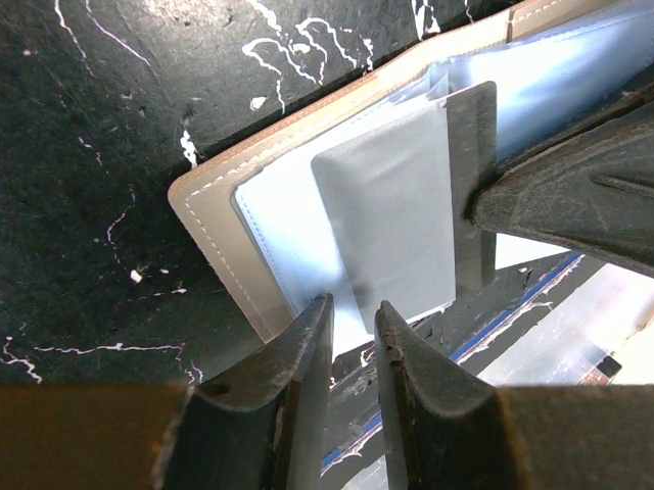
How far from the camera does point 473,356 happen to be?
0.910 feet

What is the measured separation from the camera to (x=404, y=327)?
4.37 inches

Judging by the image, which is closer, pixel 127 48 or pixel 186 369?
pixel 127 48

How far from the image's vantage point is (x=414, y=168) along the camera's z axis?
0.124 m

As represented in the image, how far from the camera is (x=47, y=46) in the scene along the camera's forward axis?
0.075 metres

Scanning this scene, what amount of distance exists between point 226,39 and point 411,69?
1.94 inches

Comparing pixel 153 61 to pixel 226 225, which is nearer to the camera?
pixel 153 61

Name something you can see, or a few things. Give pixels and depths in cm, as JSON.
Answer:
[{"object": "grey card", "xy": [391, 219], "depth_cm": 13.2}]

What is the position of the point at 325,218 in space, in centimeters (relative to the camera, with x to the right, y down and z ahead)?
(0.0, -0.7, 12.4)

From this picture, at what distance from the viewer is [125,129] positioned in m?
0.089

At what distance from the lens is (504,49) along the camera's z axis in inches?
4.72

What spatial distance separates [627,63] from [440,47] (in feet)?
0.221

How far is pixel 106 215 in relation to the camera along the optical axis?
9.7 cm

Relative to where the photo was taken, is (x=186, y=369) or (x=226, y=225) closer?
(x=226, y=225)

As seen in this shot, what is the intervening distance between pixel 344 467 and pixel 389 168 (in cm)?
21.1

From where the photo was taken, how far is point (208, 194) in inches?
4.09

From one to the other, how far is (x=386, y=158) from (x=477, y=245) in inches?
2.18

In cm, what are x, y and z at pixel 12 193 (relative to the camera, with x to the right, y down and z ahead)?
(-5.8, -0.9, 8.5)
